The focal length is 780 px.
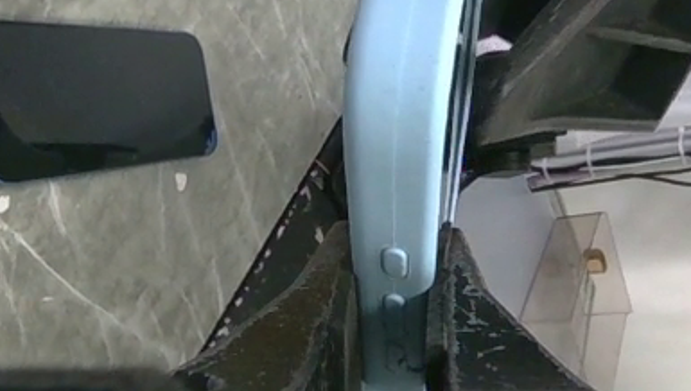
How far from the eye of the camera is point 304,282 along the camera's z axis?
0.113m

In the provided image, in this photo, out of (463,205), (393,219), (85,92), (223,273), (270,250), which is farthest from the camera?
(463,205)

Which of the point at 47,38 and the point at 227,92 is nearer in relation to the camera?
the point at 47,38

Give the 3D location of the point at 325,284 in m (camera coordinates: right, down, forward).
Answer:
(-0.002, 0.012, 0.109)

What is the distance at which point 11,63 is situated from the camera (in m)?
0.349

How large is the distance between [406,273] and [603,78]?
10.3 cm

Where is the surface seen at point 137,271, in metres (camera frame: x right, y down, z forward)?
(-0.103, 0.038, 0.407)

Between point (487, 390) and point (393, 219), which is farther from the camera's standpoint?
point (393, 219)

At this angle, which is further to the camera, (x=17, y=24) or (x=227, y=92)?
(x=227, y=92)

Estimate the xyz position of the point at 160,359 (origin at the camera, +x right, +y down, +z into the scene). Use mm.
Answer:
(-92, 83, 412)

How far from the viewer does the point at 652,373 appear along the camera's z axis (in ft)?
4.483

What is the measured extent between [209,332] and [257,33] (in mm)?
196

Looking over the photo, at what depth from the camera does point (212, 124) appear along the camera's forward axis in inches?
17.98

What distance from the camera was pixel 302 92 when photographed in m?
0.549

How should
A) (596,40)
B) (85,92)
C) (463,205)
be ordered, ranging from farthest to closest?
(463,205), (85,92), (596,40)

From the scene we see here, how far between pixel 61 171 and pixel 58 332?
7.2 cm

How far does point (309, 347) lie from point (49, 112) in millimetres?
308

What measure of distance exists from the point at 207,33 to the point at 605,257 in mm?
731

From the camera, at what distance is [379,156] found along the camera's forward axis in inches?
3.63

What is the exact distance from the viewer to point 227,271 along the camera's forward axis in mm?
463

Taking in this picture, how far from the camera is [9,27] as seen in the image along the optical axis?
35.1cm

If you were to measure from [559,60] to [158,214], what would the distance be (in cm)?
30.5

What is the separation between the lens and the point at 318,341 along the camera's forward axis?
9.0cm
